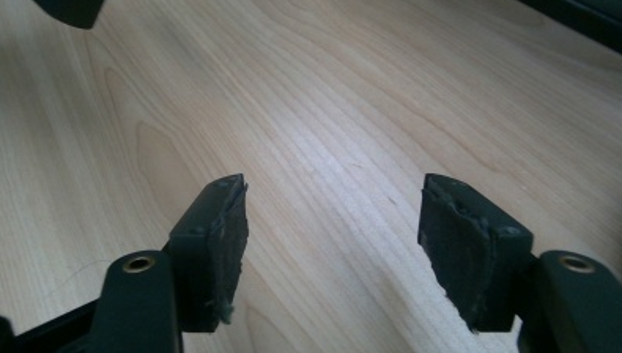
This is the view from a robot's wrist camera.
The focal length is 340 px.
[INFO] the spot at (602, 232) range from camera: 6in
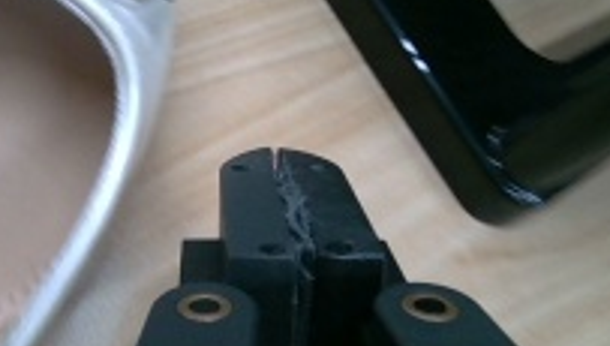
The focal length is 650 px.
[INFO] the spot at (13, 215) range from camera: 5in
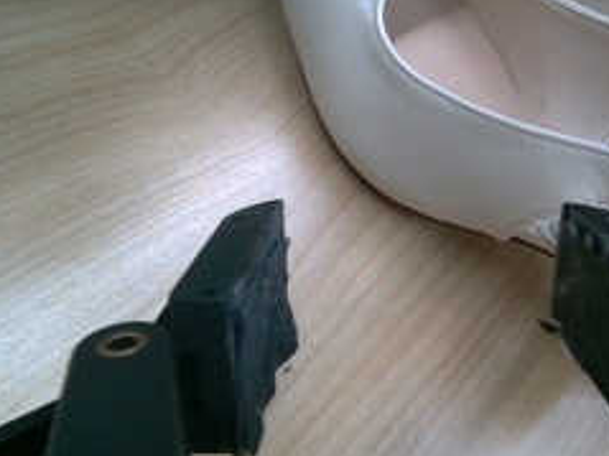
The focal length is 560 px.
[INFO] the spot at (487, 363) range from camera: 6in
